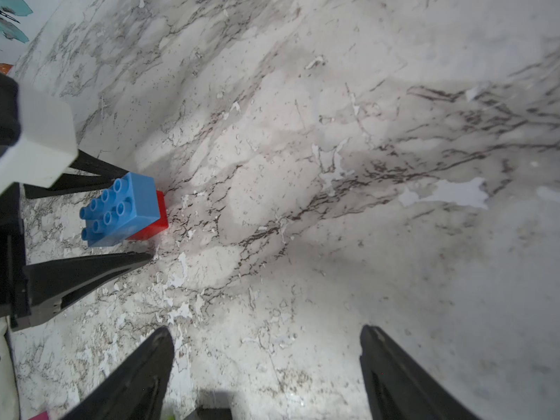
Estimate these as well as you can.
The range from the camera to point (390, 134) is 13cm.
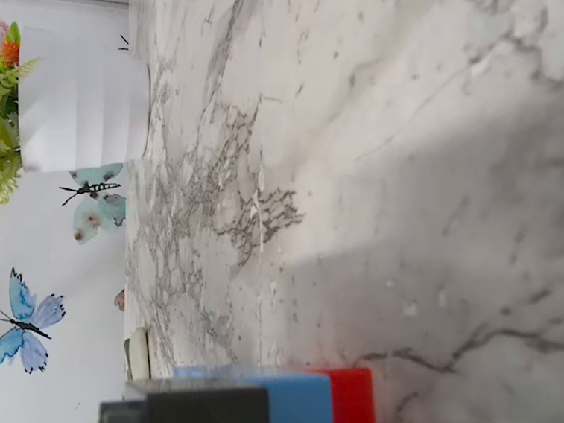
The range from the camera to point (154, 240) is 42cm.
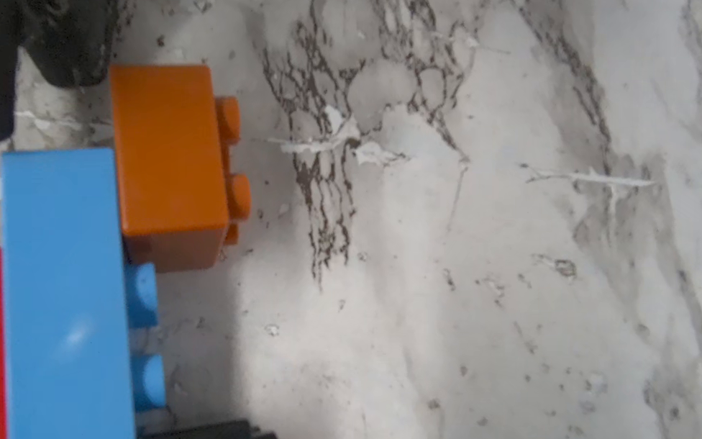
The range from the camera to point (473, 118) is 16cm.
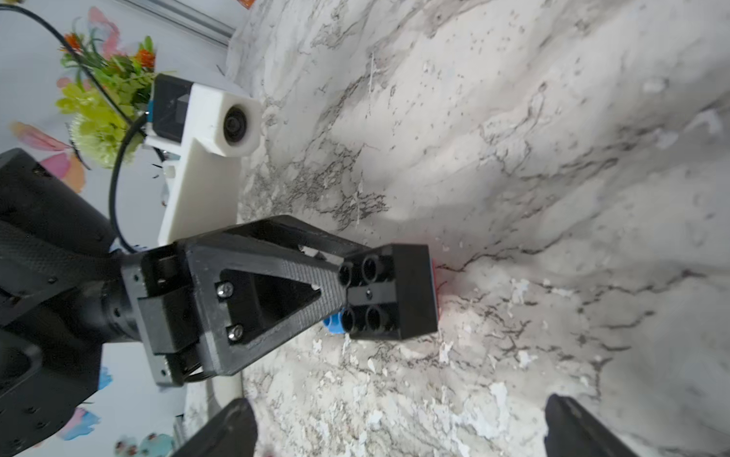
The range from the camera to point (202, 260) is 16cm.
